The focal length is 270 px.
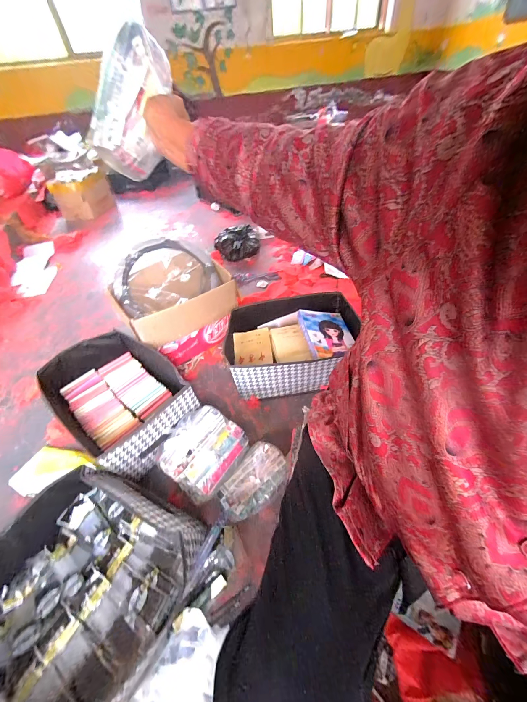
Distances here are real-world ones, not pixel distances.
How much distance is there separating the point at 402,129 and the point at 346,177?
4.3 cm

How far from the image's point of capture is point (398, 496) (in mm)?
211

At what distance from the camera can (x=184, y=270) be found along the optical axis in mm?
1112

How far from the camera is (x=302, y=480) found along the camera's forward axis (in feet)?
1.231

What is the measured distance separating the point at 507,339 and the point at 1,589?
92.7 centimetres

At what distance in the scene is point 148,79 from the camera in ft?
1.365

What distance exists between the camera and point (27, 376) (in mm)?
1050

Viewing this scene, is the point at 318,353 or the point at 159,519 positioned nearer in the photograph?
the point at 159,519

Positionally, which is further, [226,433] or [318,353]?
[318,353]

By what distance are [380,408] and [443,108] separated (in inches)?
7.20

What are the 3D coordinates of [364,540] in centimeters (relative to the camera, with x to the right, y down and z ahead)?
(10.3, 19.3, 26.5)

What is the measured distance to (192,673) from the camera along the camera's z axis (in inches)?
19.20

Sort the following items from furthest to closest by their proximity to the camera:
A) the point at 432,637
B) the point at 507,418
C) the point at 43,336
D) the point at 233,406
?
1. the point at 43,336
2. the point at 233,406
3. the point at 432,637
4. the point at 507,418

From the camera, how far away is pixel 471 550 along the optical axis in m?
0.163

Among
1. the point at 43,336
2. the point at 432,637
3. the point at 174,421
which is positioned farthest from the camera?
the point at 43,336

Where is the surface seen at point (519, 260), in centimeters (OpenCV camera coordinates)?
(11.9, -4.2, 12.2)

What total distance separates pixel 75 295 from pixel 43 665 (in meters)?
1.437

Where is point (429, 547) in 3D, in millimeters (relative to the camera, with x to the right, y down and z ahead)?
(132, 156, 206)

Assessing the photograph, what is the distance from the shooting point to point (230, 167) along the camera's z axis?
30.2cm

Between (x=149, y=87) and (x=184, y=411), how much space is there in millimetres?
670

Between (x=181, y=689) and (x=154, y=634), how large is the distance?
11.0cm

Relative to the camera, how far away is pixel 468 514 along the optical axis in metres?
0.160
